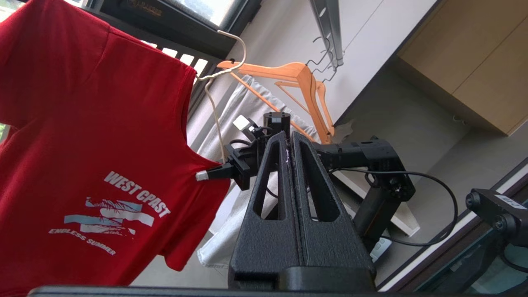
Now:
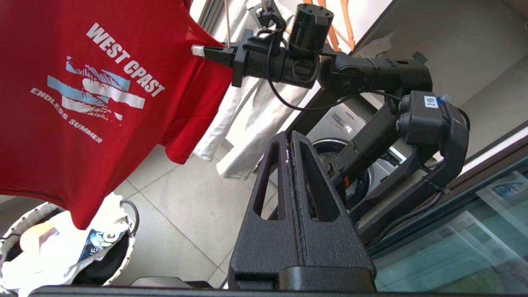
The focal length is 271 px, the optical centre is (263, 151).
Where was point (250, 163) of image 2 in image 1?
hidden
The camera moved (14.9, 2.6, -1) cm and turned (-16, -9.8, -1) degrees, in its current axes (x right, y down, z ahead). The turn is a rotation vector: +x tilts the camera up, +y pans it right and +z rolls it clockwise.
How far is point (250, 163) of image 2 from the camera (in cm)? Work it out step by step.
In image 1: hidden, so can't triangulate
Depth ≈ 121.5 cm
